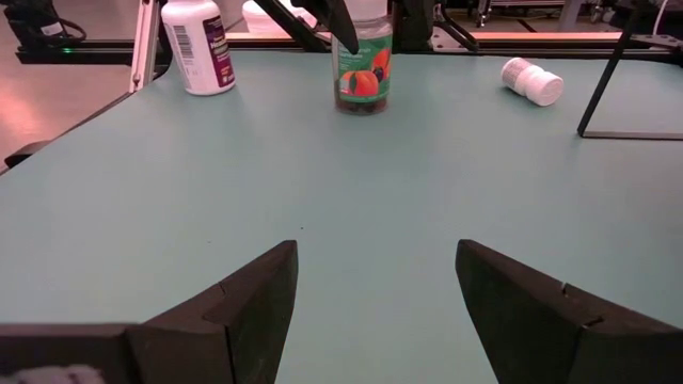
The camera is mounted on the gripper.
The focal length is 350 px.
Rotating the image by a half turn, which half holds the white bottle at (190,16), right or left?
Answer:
right
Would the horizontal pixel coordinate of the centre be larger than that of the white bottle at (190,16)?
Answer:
yes
